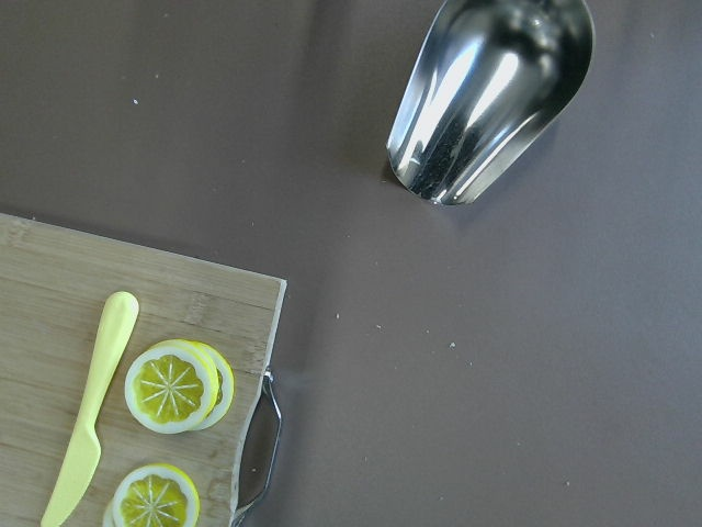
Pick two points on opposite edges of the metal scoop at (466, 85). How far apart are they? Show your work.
Actual size ≈ 9.1 cm
Endpoints: (414, 66), (553, 118)
Size in pixels = √((553 - 414)² + (118 - 66)²) = 148 px
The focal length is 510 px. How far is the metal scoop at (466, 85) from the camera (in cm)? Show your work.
Depth = focal length × actual size / size in pixels = 510 × 9.1 / 148 = 31.4 cm
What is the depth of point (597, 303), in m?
0.340
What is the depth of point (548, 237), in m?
0.341
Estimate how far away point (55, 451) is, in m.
0.343
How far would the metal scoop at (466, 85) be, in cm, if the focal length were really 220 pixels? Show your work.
Depth = focal length × actual size / size in pixels = 220 × 9.1 / 148 = 13.5 cm
